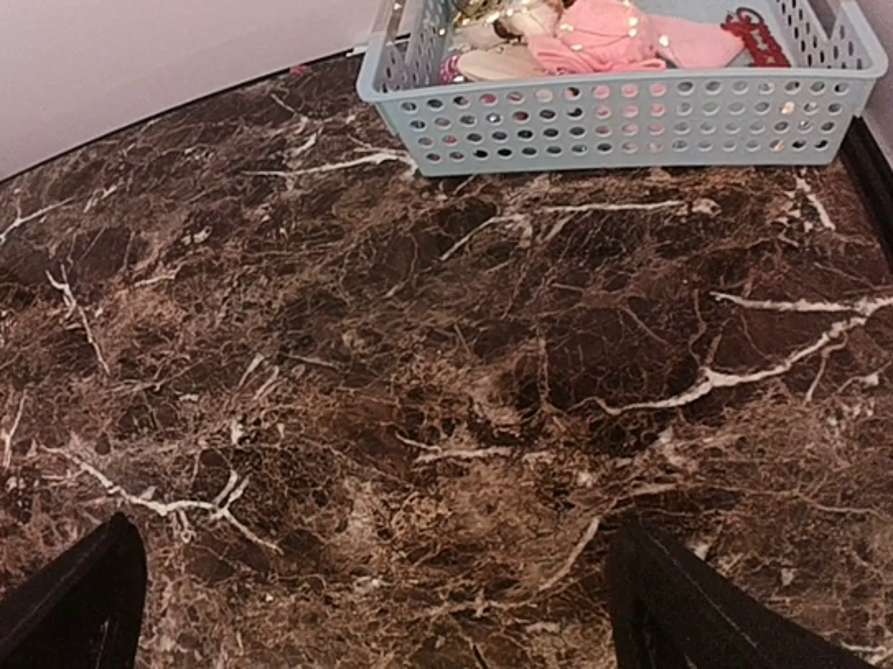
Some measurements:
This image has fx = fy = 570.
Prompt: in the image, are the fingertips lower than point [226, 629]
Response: No.

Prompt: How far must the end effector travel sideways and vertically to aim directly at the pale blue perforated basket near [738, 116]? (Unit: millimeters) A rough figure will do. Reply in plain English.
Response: Getting the TCP in line with the pale blue perforated basket takes 192 mm to the right and 56 mm up.

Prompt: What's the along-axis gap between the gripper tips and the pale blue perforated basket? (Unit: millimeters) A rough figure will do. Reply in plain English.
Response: In the pointing direction, the distance still to close between the jaws and the pale blue perforated basket is 199 mm.

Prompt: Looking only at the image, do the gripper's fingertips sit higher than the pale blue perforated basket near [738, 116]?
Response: No.

